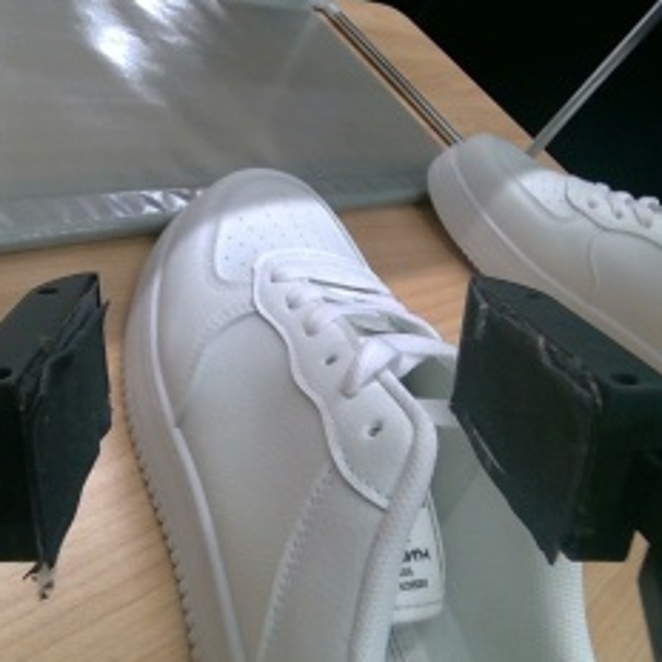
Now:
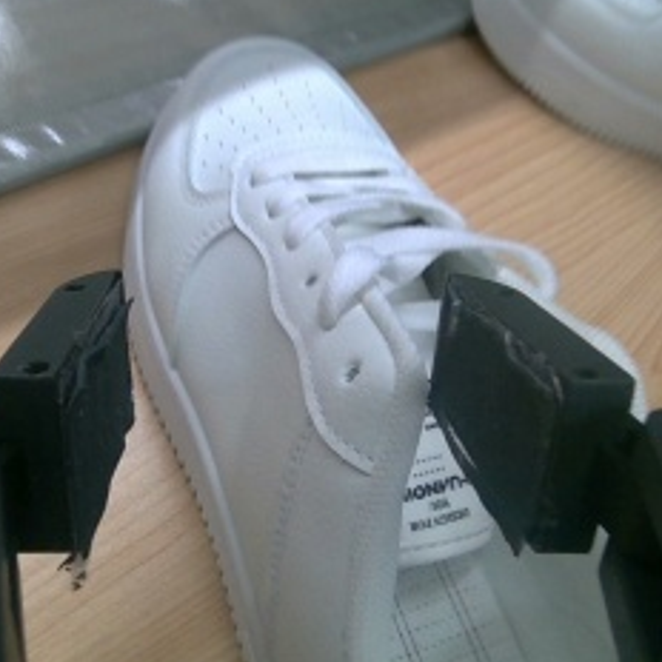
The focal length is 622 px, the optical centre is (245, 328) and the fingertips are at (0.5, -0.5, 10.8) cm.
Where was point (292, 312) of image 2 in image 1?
[313, 382]
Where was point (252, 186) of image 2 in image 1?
[272, 282]
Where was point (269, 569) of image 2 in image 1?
[273, 601]
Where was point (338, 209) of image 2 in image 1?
[347, 311]
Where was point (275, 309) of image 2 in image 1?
[296, 379]
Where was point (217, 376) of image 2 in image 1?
[225, 434]
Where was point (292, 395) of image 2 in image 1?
[311, 447]
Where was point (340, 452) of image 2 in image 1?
[362, 491]
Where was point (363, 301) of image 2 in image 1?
[380, 379]
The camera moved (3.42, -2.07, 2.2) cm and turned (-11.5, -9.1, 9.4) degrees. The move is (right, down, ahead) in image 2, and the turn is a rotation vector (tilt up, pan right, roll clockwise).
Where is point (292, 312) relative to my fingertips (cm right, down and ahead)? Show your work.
In image 1: (313, 382)
Lens distortion: small
With the camera's turn undone = (313, 382) rotated by (11.5, 9.1, -9.4) degrees = (414, 236)
Disparity in x = 414 - 292 = 122 px
Pixels from centre = 414 - 245 = 169 px
Depth = (focal length · move right - pixels from centre · move ahead) / disparity = (622 · 3.42 - 169 · 2.2) / 122 = (2127.24 - 371.8) / 122 = 1755.44 / 122 = 14.4 cm
Right of the camera = (x - centre x) · depth / focal length = (292 - 245) · 14.4 / 622 = 1.1 cm
Down from the camera = (y - centre y) · depth / focal length = (312 - 328) · 14.4 / 622 = -0.4 cm
From the fingertips = (right, down, depth) - fingertips = (1.1, -0.4, 14.4) - (0.5, -0.5, 10.8) = (0.6, 0.1, 3.6) cm
Would the fingertips close on that exact spot? no
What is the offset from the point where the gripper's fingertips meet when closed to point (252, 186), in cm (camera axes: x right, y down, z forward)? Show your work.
In image 1: (272, 282)
Lens distortion: small
With the camera's turn undone = (272, 282) rotated by (11.5, 9.1, -9.4) degrees = (356, 138)
Disparity in x = 356 - 252 = 104 px
Pixels from centre = 356 - 245 = 111 px
Depth = (focal length · move right - pixels from centre · move ahead) / disparity = (622 · 3.42 - 111 · 2.2) / 104 = (2127.24 - 244.2) / 104 = 1883.04 / 104 = 18.1 cm
Right of the camera = (x - centre x) · depth / focal length = (252 - 245) · 18.1 / 622 = 0.2 cm
Down from the camera = (y - centre y) · depth / focal length = (186 - 328) · 18.1 / 622 = -4.1 cm
From the fingertips = (right, down, depth) - fingertips = (0.2, -4.1, 18.1) - (0.5, -0.5, 10.8) = (-0.3, -3.6, 7.3) cm
Would the fingertips close on that exact spot? no
